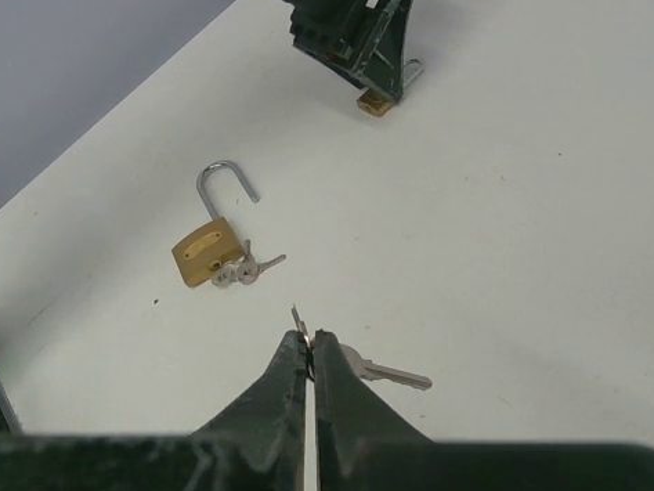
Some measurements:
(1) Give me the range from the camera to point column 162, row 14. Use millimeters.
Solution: About 762 millimeters from the camera.
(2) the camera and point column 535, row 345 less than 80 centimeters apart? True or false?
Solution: true
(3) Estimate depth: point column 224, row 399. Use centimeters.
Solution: The camera is 39.1 centimeters from point column 224, row 399.
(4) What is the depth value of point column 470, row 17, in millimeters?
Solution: The camera is 547 millimeters from point column 470, row 17.
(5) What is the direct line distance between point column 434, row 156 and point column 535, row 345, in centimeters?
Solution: My estimate is 18.7 centimeters.
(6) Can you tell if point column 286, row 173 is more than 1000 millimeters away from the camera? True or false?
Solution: false
